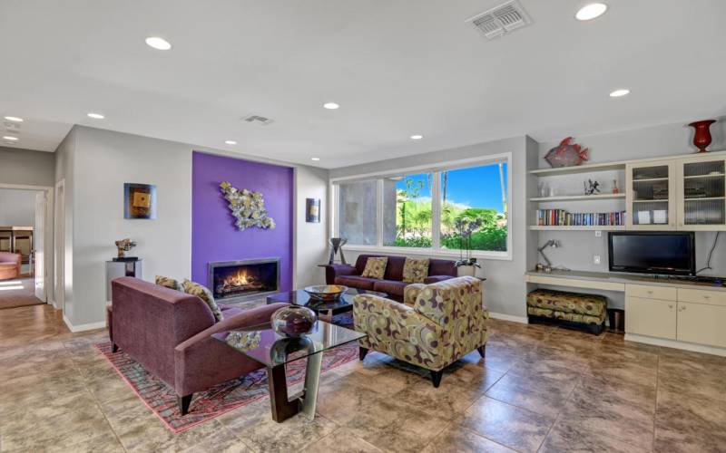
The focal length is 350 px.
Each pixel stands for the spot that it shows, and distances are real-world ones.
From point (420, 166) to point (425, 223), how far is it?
102cm

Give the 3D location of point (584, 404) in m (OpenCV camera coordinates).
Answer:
(1.67, 1.35, 2.64)

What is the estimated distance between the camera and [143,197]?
4.89 metres

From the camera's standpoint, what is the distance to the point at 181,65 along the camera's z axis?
2781 mm

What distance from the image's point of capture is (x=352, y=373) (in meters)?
3.14

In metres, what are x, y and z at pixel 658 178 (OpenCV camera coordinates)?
(3.54, -0.58, 4.20)

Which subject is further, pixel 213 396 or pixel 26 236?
pixel 26 236

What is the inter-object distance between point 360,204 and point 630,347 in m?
4.92

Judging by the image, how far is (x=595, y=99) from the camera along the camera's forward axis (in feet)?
11.5

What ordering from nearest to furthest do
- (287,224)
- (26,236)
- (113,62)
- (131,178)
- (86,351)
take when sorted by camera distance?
(113,62), (86,351), (131,178), (287,224), (26,236)

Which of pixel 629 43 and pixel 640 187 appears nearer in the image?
pixel 629 43

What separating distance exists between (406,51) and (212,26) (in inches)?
51.9

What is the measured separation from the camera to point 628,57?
8.71 ft

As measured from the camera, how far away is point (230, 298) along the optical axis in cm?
609

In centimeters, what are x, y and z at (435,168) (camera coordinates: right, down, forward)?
(124, -99, 601)

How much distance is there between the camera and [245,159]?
6.27 m

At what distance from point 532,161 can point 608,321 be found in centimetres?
238

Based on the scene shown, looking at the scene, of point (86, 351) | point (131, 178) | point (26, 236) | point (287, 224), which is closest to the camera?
point (86, 351)

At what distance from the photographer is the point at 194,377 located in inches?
95.8

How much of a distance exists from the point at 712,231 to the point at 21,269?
14133mm

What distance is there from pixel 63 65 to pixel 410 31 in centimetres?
274

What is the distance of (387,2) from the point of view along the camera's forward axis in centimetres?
201

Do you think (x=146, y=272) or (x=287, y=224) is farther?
(x=287, y=224)
